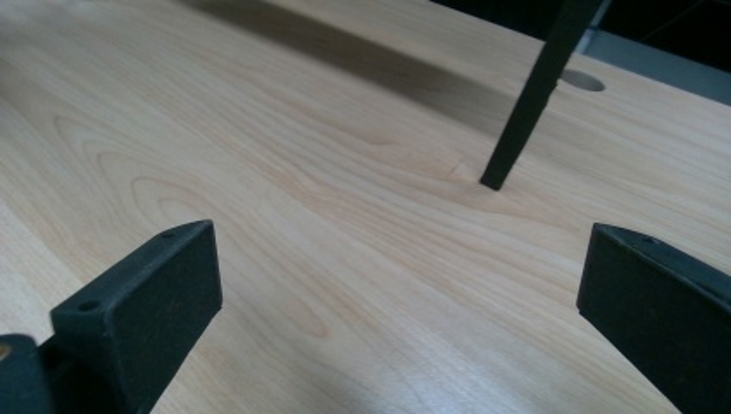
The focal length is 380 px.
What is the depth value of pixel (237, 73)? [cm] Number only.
33.7

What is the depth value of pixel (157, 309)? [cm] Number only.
6.8

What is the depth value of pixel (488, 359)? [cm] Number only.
17.6

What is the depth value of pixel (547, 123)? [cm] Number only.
35.5

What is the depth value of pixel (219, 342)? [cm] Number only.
16.5

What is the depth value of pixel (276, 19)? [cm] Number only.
44.9

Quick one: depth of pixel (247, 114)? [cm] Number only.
29.3

